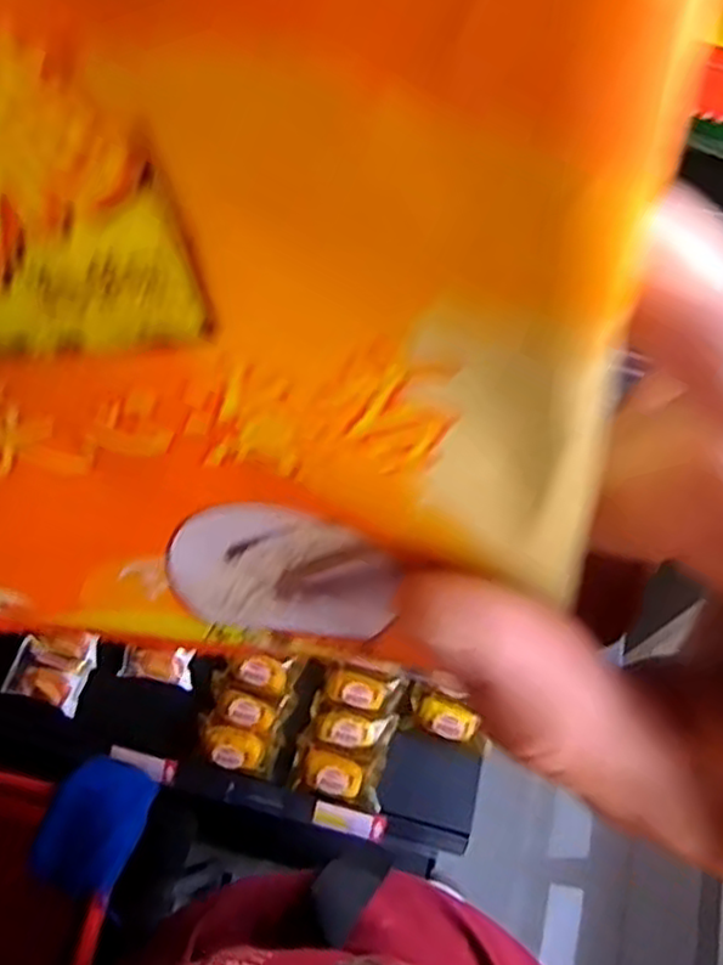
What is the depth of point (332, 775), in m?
1.04
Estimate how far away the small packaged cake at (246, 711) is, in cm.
108.6
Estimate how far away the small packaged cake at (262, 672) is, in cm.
110.4
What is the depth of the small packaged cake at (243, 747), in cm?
106.6
